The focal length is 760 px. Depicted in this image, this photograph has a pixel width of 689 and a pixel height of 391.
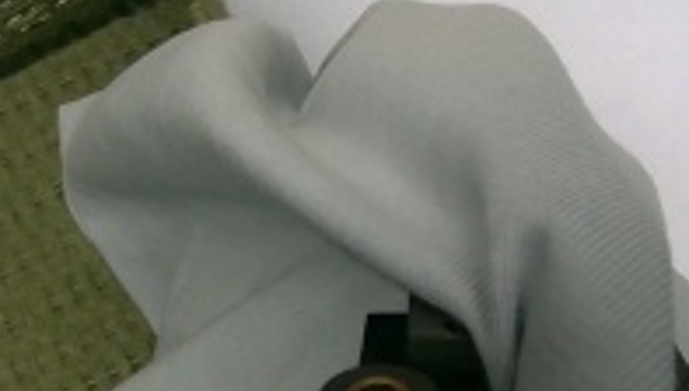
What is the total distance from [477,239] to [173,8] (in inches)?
14.77

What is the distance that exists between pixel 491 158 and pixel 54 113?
38.3 cm

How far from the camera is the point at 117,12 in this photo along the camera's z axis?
426 millimetres

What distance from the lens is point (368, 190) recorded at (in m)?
0.10

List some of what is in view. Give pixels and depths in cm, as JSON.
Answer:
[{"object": "cloth", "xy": [456, 214], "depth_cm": 8.9}]

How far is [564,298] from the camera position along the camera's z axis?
2.90 inches

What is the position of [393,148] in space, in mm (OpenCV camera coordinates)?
(6, -6, 96)

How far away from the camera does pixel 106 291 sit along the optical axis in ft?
1.34

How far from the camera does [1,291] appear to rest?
413mm

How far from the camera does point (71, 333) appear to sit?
16.02 inches

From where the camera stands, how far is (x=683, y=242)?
395 mm

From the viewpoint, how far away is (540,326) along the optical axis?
76mm

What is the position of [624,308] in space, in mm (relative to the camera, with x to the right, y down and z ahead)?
(27, 11, 71)
